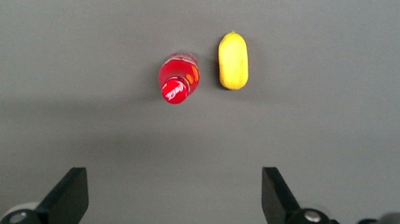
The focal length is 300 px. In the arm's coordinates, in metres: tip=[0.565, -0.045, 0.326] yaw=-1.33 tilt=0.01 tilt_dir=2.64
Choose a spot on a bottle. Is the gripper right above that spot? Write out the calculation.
Bottle: pixel (180, 77)
Spot straight below the gripper: (181, 103)
Offset right in the picture ≈ -0.002 m
Offset up in the picture ≈ 0.024 m
Picture right, in the arm's axes = (cos(yaw), sin(yaw)) = (cos(-1.33), sin(-1.33)) = (0.238, -0.971)
Picture up, in the arm's axes = (-sin(yaw), cos(yaw)) = (0.971, 0.238)
Move = offset right · picture right + offset up · picture up = -0.002 · (0.238, -0.971) + 0.024 · (0.971, 0.238) = (0.023, 0.008) m
Goal = tip + move = (0.565, -0.045) + (0.023, 0.008) = (0.588, -0.037) m
Distance to move = √(0.023² + 0.008²) = 0.024 m
Lined up (within 0.02 m)? 0.024 ≥ 0.02, so no
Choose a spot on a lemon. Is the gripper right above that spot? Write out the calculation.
Lemon: pixel (232, 62)
Spot straight below the gripper: (181, 103)
Offset right in the picture ≈ 0.070 m
Offset up in the picture ≈ 0.026 m
Picture right, in the arm's axes = (cos(yaw), sin(yaw)) = (cos(-1.33), sin(-1.33)) = (0.238, -0.971)
Picture up, in the arm's axes = (-sin(yaw), cos(yaw)) = (0.971, 0.238)
Move = offset right · picture right + offset up · picture up = 0.070 · (0.238, -0.971) + 0.026 · (0.971, 0.238) = (0.042, -0.062) m
Goal = tip + move = (0.565, -0.045) + (0.042, -0.062) = (0.607, -0.107) m
Distance to move = √(0.042² + (-0.062)²) = 0.075 m
Lined up (within 0.02 m)? 0.075 ≥ 0.02, so no
